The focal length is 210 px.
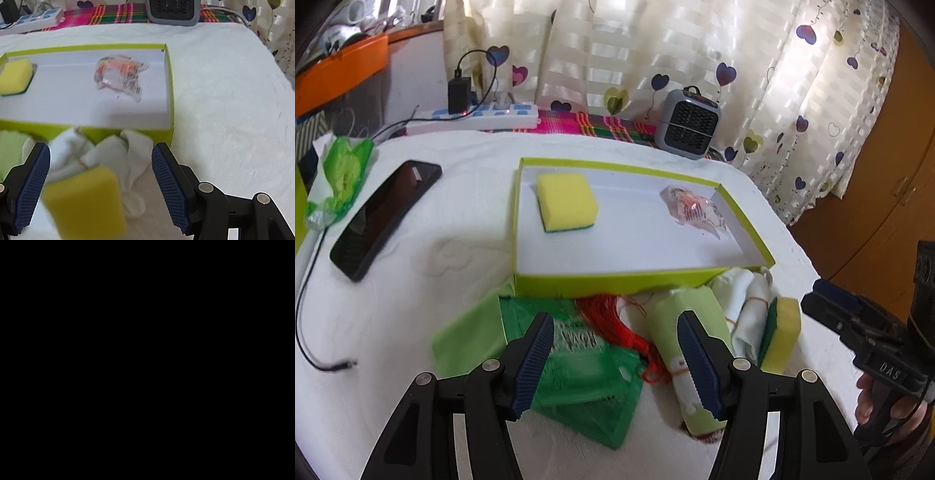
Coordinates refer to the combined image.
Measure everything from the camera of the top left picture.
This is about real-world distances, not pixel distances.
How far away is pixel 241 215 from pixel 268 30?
2.093 feet

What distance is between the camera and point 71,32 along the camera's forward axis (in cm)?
40.1

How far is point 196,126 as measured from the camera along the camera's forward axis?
0.235 m

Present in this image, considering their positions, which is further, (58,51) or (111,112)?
(58,51)

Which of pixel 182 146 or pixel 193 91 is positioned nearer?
pixel 182 146

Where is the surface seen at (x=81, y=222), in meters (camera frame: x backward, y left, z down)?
(-0.126, 0.041, 0.072)

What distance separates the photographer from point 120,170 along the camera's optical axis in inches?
6.66

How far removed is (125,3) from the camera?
505 millimetres

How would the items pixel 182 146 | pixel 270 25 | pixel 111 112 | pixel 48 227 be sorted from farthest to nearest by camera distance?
pixel 270 25 > pixel 111 112 > pixel 182 146 > pixel 48 227

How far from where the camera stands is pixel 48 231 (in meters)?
0.155

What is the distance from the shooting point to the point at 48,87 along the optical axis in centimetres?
27.1

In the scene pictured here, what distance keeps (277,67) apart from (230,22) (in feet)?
0.622

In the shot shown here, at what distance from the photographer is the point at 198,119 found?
0.790ft

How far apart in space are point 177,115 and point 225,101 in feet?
0.230

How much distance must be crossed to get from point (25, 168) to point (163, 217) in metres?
0.129

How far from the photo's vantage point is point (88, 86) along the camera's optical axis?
0.889 feet

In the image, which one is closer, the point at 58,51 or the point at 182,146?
the point at 182,146

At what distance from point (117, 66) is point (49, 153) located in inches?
6.60

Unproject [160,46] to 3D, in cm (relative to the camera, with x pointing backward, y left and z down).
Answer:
(-28.2, -2.1, -10.1)

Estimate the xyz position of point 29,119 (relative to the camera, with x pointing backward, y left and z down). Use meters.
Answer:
(-0.234, 0.148, 0.002)

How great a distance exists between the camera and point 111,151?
0.555 ft

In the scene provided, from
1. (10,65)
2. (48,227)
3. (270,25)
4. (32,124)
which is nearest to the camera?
(48,227)

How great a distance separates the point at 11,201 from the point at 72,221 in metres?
0.071
